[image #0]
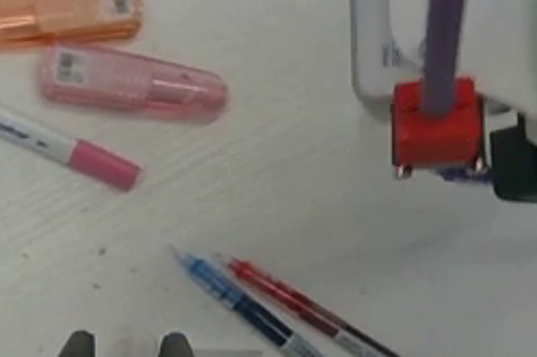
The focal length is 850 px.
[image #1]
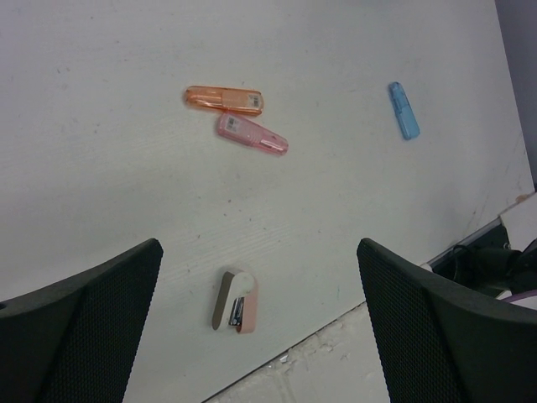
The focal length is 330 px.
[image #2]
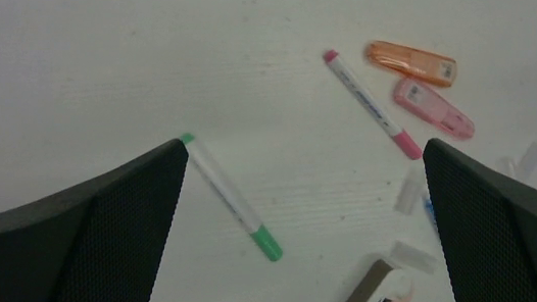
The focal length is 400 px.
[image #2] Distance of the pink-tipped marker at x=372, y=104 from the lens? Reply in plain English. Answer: The range from the camera to the pink-tipped marker at x=372, y=104 is 340 mm.
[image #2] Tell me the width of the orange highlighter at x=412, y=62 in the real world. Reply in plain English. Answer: To fit around the orange highlighter at x=412, y=62, the fingers should spread 26 mm.
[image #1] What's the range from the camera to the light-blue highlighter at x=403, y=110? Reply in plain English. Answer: The z-distance from the camera to the light-blue highlighter at x=403, y=110 is 467 mm.
